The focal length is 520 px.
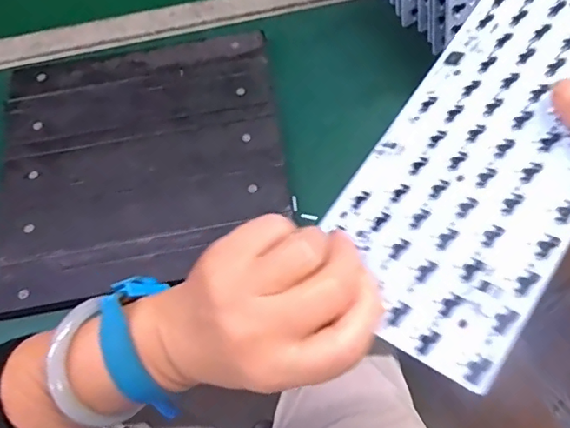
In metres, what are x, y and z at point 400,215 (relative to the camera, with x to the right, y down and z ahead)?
(0.059, 0.001, 0.259)

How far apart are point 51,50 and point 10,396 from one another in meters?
0.400

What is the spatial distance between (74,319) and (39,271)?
0.169 meters

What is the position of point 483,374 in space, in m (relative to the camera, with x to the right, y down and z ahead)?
(0.079, 0.063, 0.195)

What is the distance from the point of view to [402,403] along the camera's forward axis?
0.581 meters

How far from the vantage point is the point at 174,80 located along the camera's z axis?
517mm

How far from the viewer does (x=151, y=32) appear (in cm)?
56.9

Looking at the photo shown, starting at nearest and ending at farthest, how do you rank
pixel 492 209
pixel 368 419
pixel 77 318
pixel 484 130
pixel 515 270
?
pixel 515 270, pixel 492 209, pixel 484 130, pixel 77 318, pixel 368 419

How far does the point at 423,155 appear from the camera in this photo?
0.273m

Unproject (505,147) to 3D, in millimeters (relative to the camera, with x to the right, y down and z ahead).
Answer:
(111, -34, 249)

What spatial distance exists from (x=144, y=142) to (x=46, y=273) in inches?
5.44

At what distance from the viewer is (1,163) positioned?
0.507m

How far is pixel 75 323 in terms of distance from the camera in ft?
0.973

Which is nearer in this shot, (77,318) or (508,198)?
(508,198)

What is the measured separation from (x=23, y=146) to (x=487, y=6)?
416mm

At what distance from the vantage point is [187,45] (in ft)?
1.749

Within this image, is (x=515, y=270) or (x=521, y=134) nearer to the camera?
(x=515, y=270)

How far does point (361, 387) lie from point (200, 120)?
1.124 ft

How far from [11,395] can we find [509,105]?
0.304 metres

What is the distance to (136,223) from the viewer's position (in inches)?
17.90

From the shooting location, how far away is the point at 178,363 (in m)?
0.270

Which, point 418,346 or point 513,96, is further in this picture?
point 513,96

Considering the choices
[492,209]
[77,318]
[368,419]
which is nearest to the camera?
[492,209]
